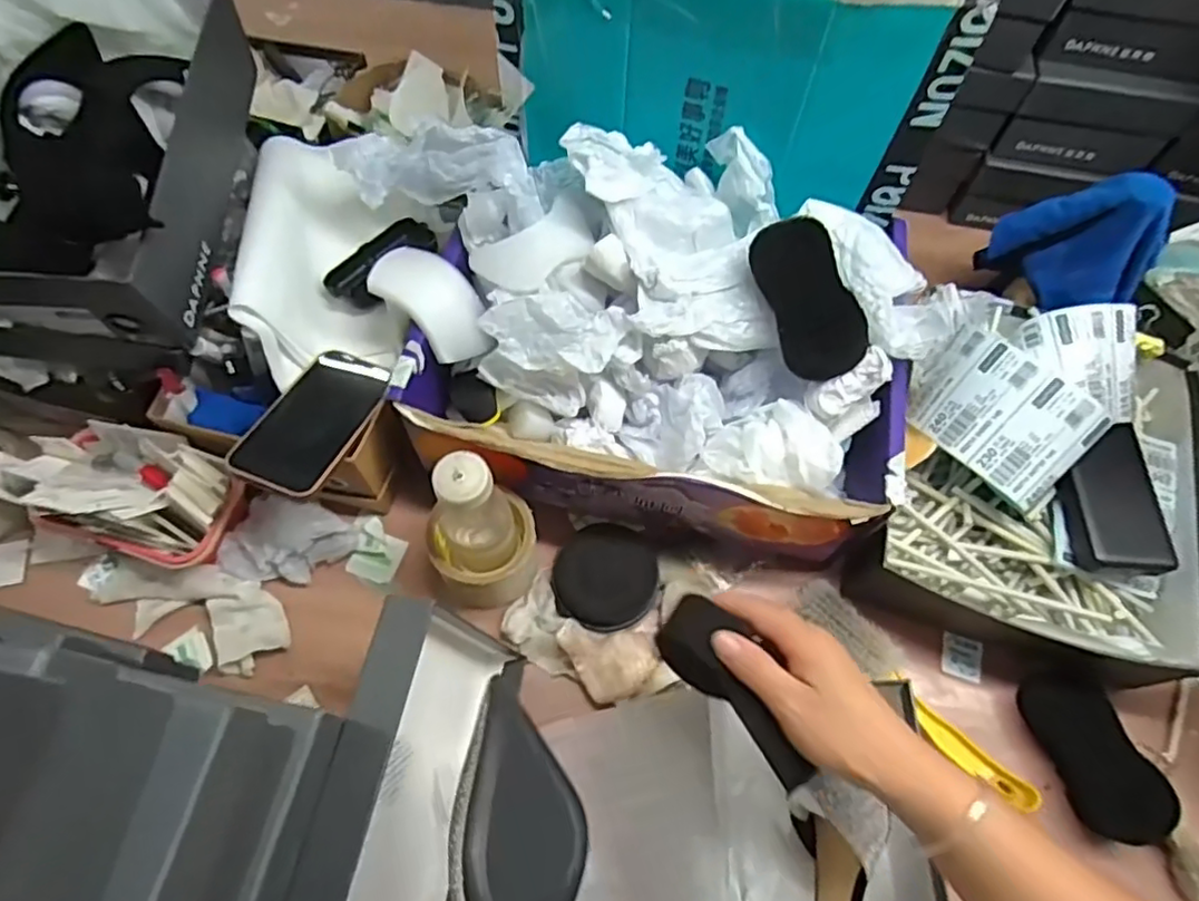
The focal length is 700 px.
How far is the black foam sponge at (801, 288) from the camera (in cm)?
54.3
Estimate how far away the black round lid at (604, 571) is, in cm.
61.8
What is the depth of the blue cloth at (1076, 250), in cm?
66.3
